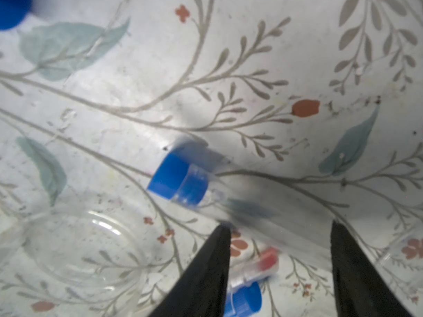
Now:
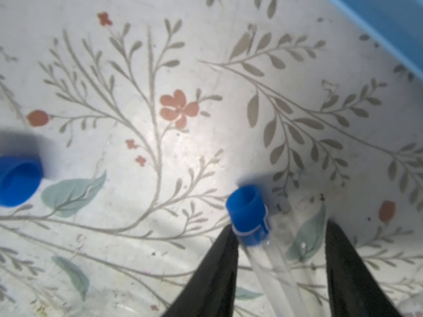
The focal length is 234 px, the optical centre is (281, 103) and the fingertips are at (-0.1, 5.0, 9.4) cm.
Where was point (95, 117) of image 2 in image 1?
out of view
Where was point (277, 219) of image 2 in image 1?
[324, 120]
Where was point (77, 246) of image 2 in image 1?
[60, 125]
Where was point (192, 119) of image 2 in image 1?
out of view
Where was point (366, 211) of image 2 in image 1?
[415, 123]
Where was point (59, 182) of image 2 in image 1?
[54, 24]
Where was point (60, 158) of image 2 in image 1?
out of view
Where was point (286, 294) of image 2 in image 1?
[304, 211]
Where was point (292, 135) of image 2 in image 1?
[372, 16]
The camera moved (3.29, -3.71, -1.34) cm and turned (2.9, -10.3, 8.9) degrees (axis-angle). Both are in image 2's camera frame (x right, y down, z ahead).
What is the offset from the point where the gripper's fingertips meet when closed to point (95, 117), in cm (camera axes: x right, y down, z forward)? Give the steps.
Same point in image 1: out of view, so can't triangulate
Estimated depth ≈ 8.2 cm
Right of the camera = (x − centre x) × depth ÷ focal length = (95 − 281) × 8.2 ÷ 234 = -6.5 cm
Down from the camera = (y − centre y) × depth ÷ focal length = (117 − 103) × 8.2 ÷ 234 = 0.5 cm
Offset = (right, down, depth) − fingertips = (-6.5, 0.5, 8.2) − (-0.1, 5.0, 9.4) = (-6.4, -4.5, -1.2) cm
Between the fingers? no
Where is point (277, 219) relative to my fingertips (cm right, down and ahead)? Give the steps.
Same point in image 1: (324, 120)
Lens distortion: small
With the camera's turn undone = (324, 120) rotated by (-2.9, 10.3, -8.9) degrees = (373, 122)
Shift in y = 122 − 219 = -97 px
Pixels from centre = 122 − 103 = 19 px
Depth = (focal length × move down − pixels from centre × move ahead) ÷ shift = (234 × (-3.71) − 19 × (-1.34)) ÷ (-97) = (-868.14 − (-25.46)) ÷ (-97) = -842.68 ÷ (-97) = 8.7 cm
Right of the camera ≈ -0.2 cm
Down from the camera ≈ 4.0 cm
Offset = (right, down, depth) − fingertips = (-0.2, 4.0, 8.7) − (-0.1, 5.0, 9.4) = (-0.1, -1.0, -0.7) cm
Between the fingers? maybe
